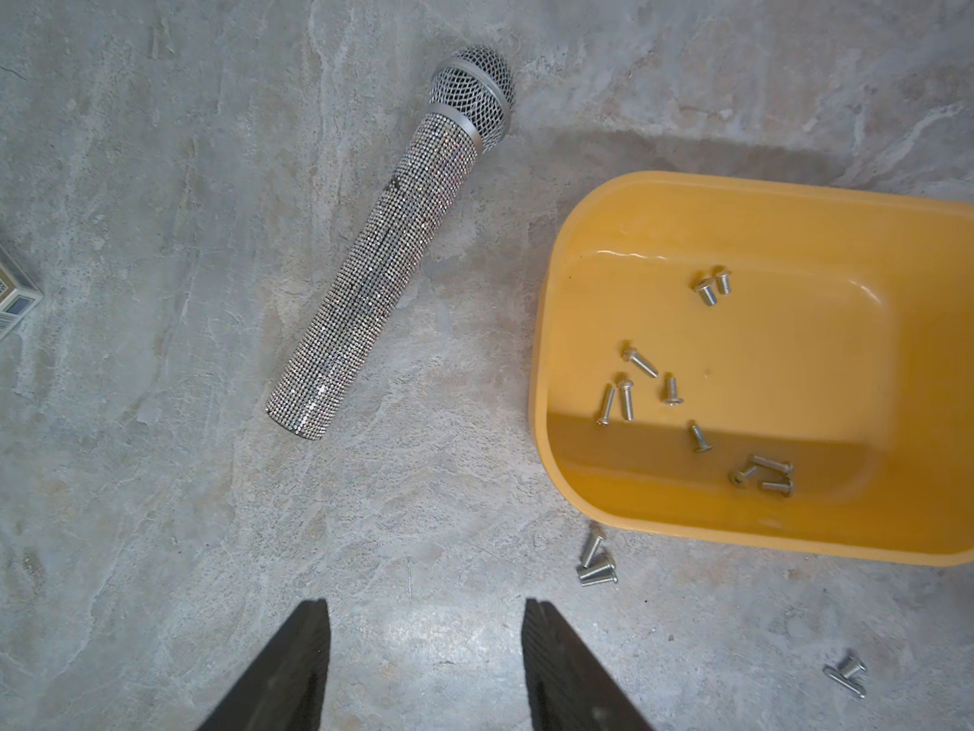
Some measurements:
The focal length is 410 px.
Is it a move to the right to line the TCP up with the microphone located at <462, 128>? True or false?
True.
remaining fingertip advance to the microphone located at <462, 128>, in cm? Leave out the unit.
19.2
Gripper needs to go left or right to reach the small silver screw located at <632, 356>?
right
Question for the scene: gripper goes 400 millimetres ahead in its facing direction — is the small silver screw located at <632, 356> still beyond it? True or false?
False.
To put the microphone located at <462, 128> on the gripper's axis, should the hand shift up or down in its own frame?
up
